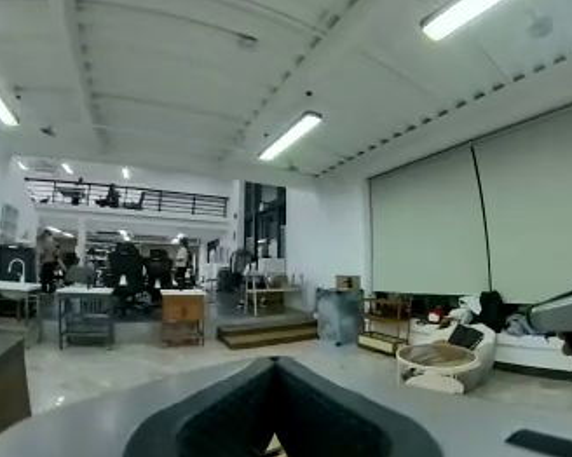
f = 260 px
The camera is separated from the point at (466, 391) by 185 cm.
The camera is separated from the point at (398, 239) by 380 cm.
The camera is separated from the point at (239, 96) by 261 cm.
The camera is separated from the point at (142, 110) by 268 cm.
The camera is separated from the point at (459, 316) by 264 cm.
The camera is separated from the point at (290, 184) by 488 cm.
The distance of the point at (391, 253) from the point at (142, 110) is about 393 cm.
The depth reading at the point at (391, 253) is 388 cm.
